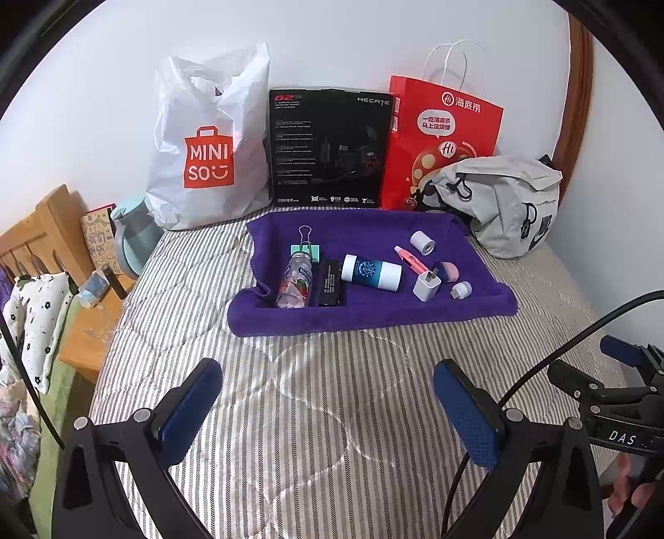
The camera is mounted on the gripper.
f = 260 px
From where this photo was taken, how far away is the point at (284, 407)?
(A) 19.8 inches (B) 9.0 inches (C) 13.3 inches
B
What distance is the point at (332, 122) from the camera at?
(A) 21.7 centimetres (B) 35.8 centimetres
B
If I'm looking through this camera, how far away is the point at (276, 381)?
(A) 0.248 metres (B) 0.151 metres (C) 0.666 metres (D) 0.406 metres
A
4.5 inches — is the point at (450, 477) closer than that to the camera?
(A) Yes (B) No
B
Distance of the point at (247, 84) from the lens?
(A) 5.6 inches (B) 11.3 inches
B
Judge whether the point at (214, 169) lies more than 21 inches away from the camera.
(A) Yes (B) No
B
